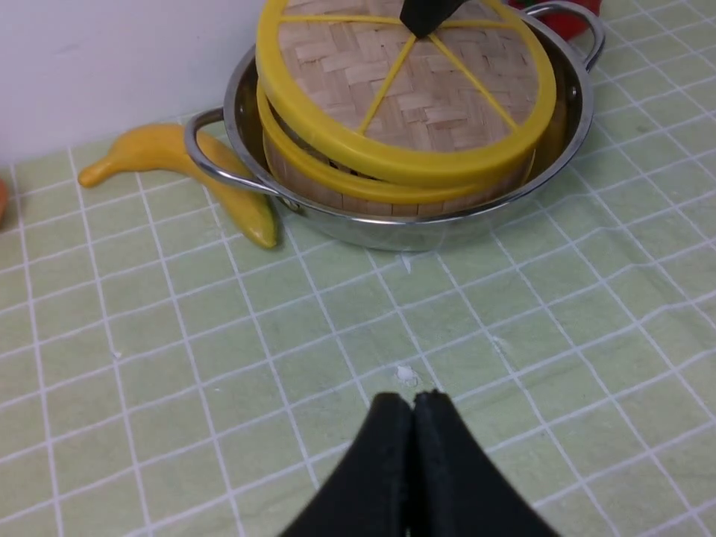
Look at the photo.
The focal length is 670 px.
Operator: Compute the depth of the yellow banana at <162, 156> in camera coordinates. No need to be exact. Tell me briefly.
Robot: Looks like 56 cm.
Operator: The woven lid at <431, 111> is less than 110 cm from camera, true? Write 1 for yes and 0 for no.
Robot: 1
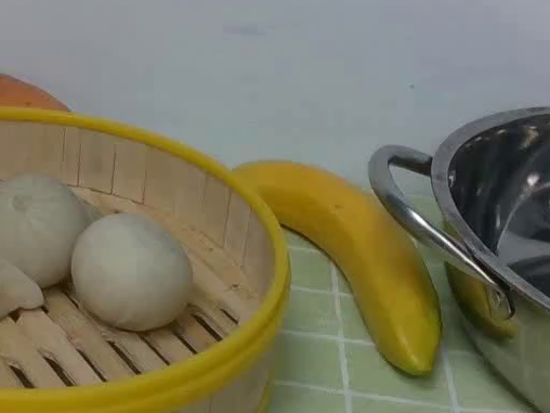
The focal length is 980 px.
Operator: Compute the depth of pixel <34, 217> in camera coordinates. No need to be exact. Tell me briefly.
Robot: Looks like 39 cm.
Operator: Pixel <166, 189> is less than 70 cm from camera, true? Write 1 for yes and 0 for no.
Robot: 1
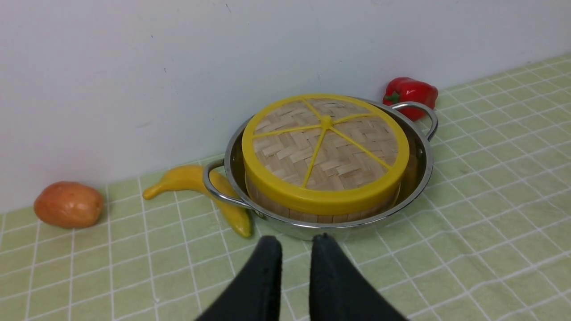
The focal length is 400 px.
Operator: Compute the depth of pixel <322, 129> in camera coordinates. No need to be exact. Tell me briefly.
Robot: Looks like 52 cm.
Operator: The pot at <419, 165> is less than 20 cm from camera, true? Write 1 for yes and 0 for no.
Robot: 0
